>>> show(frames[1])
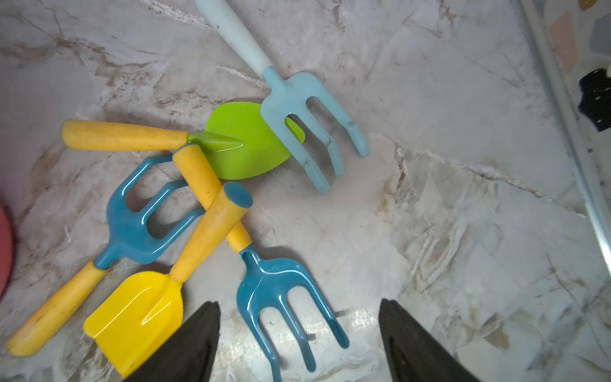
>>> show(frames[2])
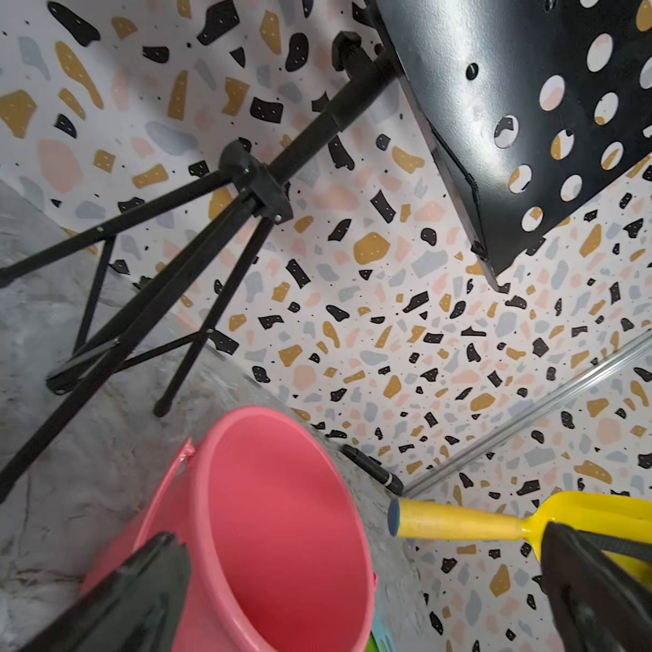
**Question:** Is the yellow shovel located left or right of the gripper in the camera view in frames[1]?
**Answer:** Left

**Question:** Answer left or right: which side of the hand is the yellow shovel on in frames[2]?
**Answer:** Right

